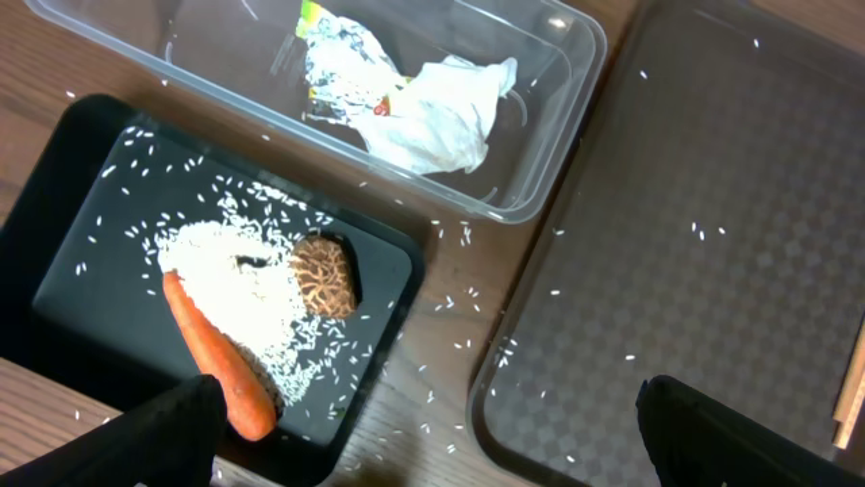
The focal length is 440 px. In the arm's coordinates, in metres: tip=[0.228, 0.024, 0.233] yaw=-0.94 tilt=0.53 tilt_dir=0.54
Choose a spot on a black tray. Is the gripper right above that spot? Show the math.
Black tray: at (91, 333)
Spot straight below the gripper: (417, 310)
Gap right in the picture: about -0.247 m
Gap up in the picture: about -0.019 m
Picture right, in the arm's axes = (cos(yaw), sin(yaw)) = (cos(-0.94), sin(-0.94)) = (0.590, -0.808)
Picture up, in the arm's axes = (-sin(yaw), cos(yaw)) = (0.808, 0.590)
Move = gap right * picture right + gap up * picture up = -0.247 * (0.590, -0.808) + (-0.019) * (0.808, 0.590) = (-0.161, 0.188) m
Goal = tip + move = (0.228, 0.024) + (-0.161, 0.188) = (0.067, 0.212) m
Distance to move = sqrt((-0.161)^2 + 0.188^2) = 0.248 m
Lined up (within 0.02 m)? 0.248 >= 0.02, so no
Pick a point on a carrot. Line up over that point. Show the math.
Carrot: at (220, 363)
Spot straight below the gripper: (417, 310)
Gap right in the picture: about -0.140 m
Gap up in the picture: about -0.037 m
Picture right, in the arm's axes = (cos(yaw), sin(yaw)) = (cos(-0.94), sin(-0.94)) = (0.590, -0.808)
Picture up, in the arm's axes = (-sin(yaw), cos(yaw)) = (0.808, 0.590)
Move = gap right * picture right + gap up * picture up = -0.140 * (0.590, -0.808) + (-0.037) * (0.808, 0.590) = (-0.112, 0.091) m
Goal = tip + move = (0.228, 0.024) + (-0.112, 0.091) = (0.116, 0.115) m
Distance to move = sqrt((-0.112)^2 + 0.091^2) = 0.144 m
Lined up before moving (within 0.02 m)? 0.144 >= 0.02, so no
